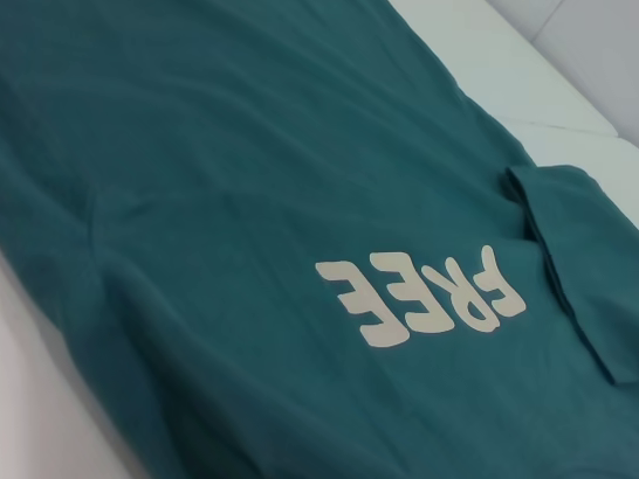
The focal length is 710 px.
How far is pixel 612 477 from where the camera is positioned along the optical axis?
13.72 inches

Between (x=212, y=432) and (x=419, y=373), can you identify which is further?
(x=419, y=373)

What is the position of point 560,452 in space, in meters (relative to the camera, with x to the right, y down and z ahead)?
(0.115, 0.102, 0.341)

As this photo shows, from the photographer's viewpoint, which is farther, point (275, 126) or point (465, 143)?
point (465, 143)

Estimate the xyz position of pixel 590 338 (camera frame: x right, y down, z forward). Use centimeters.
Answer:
(16.6, 6.1, 43.8)

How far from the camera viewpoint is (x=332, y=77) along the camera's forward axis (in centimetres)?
52.3

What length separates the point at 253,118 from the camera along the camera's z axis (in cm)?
42.1

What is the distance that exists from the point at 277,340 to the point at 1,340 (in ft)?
0.337

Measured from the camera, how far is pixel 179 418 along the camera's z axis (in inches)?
9.32

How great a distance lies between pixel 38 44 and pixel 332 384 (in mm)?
224

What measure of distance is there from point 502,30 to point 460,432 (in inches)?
28.83

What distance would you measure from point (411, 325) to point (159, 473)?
16.3 centimetres

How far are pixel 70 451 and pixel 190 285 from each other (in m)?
0.085

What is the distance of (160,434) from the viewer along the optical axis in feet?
0.762

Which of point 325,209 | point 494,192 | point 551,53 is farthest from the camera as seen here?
point 551,53

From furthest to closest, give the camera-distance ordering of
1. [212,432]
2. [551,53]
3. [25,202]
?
1. [551,53]
2. [25,202]
3. [212,432]

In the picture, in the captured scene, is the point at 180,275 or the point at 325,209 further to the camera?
the point at 325,209

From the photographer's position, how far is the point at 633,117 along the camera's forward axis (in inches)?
34.49

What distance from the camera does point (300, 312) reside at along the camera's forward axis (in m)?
0.308

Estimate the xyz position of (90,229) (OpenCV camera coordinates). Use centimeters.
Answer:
(-8.9, -0.4, 28.2)

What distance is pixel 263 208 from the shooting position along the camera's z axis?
346mm

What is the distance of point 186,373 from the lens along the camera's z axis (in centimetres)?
24.3

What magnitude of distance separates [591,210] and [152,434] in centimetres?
39.8
